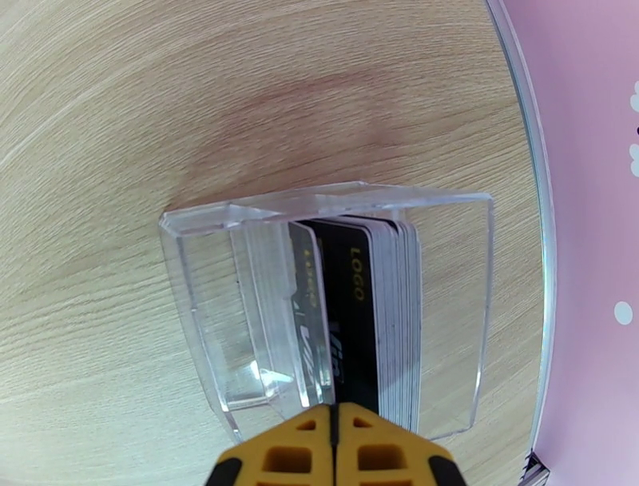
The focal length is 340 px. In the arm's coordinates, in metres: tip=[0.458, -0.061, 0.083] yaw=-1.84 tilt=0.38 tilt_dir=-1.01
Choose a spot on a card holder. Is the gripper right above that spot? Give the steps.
Card holder: at (229, 259)
Going straight down, the gripper lands at: (328, 398)
Error right in the image ≈ -0.028 m
Error up in the image ≈ 0.034 m
Image right, in the arm's axes = (cos(yaw), sin(yaw)) = (cos(-1.84), sin(-1.84)) = (-0.266, -0.964)
Image up, in the arm's axes = (-sin(yaw), cos(yaw)) = (0.964, -0.266)
Move = error right · image right + error up · image up = -0.028 · (-0.266, -0.964) + 0.034 · (0.964, -0.266) = (0.040, 0.018) m
Goal = tip + move = (0.458, -0.061) + (0.040, 0.018) = (0.498, -0.043) m
Distance to move = √(0.040² + 0.018²) = 0.044 m
Lined up (within 0.02 m)? 0.044 ≥ 0.02, so no
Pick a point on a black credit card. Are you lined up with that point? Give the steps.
Black credit card: at (344, 244)
Going straight down, the gripper lands at: (328, 398)
Error right in the image ≈ 0.005 m
Error up in the image ≈ 0.049 m
Image right, in the arm's axes = (cos(yaw), sin(yaw)) = (cos(-1.84), sin(-1.84)) = (-0.266, -0.964)
Image up, in the arm's axes = (-sin(yaw), cos(yaw)) = (0.964, -0.266)
Move = error right · image right + error up · image up = 0.005 · (-0.266, -0.964) + 0.049 · (0.964, -0.266) = (0.046, -0.018) m
Goal = tip + move = (0.458, -0.061) + (0.046, -0.018) = (0.504, -0.079) m
Distance to move = √(0.046² + (-0.018)²) = 0.049 m
Lined up (within 0.02 m)? 0.049 ≥ 0.02, so no
